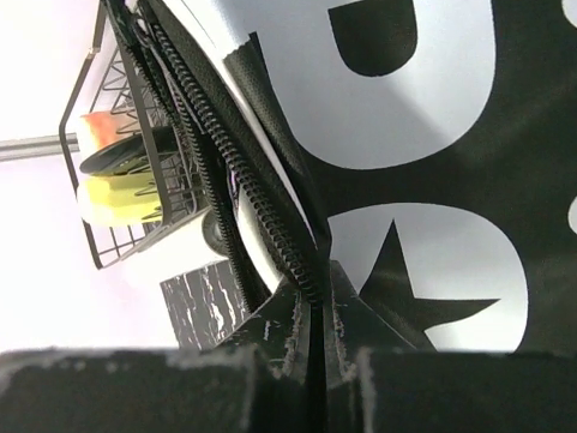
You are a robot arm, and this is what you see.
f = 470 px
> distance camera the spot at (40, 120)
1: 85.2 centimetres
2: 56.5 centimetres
1
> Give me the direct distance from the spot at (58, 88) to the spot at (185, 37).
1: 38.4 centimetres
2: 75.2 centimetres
2
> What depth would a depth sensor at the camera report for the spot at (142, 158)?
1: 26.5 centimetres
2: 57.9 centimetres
2
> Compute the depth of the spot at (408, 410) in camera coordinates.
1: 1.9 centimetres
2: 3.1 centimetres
2
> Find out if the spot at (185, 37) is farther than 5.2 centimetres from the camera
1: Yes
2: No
1
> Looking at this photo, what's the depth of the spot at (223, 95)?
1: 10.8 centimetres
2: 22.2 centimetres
1
